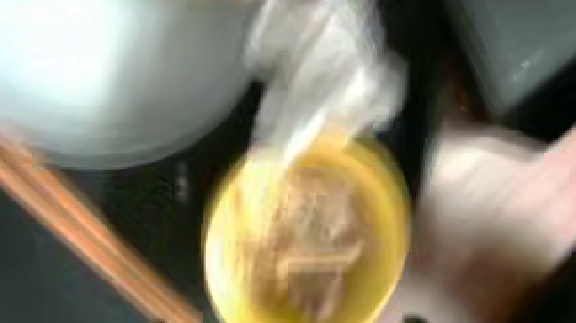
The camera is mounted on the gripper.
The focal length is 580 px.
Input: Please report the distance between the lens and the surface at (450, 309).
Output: I'd estimate 42.4 centimeters.
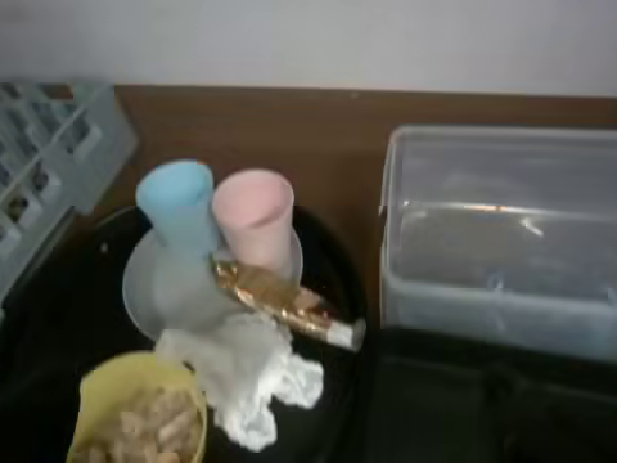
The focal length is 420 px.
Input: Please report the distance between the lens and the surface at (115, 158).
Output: I'd estimate 55.5 centimeters.
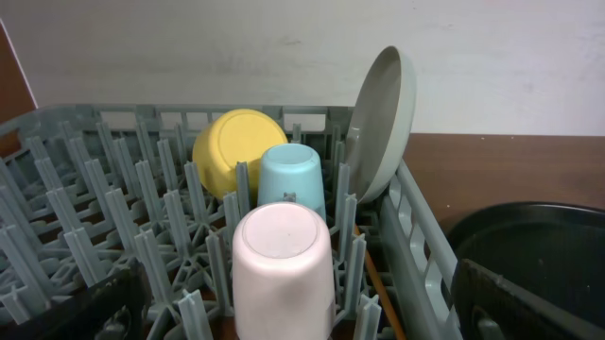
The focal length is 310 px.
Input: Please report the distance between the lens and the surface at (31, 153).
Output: I'd estimate 38.5 centimeters.
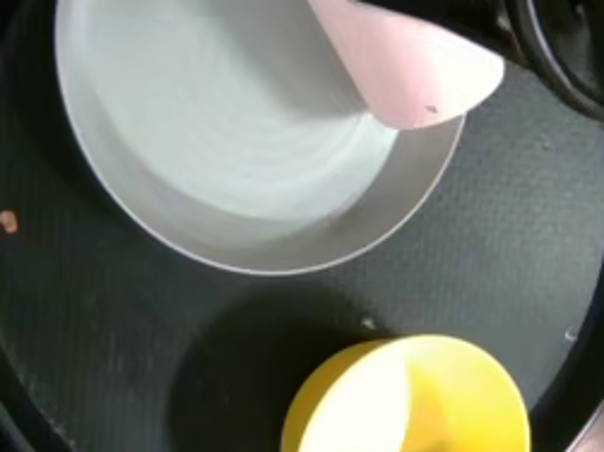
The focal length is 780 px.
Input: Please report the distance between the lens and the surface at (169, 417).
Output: I'd estimate 34.4 centimeters.
